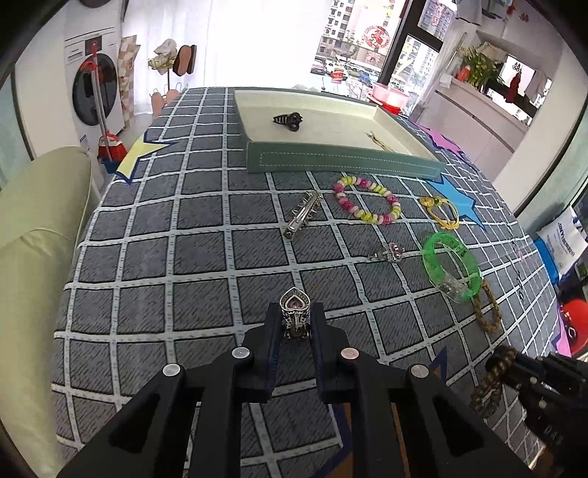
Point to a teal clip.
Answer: no teal clip visible
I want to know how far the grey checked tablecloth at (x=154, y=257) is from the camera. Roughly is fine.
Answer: roughly 139 millimeters
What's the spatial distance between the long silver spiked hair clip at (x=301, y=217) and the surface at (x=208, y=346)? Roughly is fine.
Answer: roughly 116 millimeters
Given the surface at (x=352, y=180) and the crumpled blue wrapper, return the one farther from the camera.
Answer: not in this picture
